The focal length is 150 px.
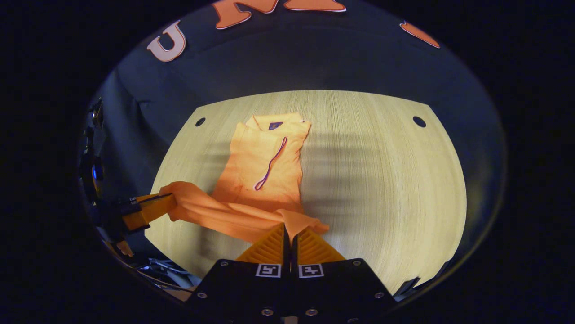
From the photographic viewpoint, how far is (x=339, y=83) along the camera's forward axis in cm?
40.9

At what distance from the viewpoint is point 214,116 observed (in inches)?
20.74

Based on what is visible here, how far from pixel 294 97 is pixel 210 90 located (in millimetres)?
377

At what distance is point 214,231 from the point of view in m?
0.272

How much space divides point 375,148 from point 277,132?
10.02 inches

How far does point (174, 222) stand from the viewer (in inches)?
11.82

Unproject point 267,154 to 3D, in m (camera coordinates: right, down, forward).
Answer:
(-0.049, -0.032, 0.343)

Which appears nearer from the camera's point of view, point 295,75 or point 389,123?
point 389,123

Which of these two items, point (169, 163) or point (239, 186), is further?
point (169, 163)

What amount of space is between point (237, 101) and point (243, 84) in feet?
0.345

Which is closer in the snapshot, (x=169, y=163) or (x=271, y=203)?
(x=271, y=203)

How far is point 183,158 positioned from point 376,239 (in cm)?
63.7

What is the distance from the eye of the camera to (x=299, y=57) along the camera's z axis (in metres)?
0.320

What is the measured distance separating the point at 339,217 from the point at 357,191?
0.226 ft

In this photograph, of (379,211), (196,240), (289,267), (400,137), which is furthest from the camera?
(400,137)

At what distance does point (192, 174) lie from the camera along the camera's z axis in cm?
38.1

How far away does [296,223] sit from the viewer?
13.7 cm

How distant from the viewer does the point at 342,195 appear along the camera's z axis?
26.8 centimetres

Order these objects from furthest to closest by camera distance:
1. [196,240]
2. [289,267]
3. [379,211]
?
[196,240]
[379,211]
[289,267]

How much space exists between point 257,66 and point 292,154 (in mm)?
376

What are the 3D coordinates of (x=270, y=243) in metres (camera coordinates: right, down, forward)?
(-0.015, 0.073, 0.103)

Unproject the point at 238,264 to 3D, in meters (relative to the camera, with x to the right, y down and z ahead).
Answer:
(-0.030, 0.068, 0.064)

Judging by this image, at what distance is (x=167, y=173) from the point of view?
417 millimetres
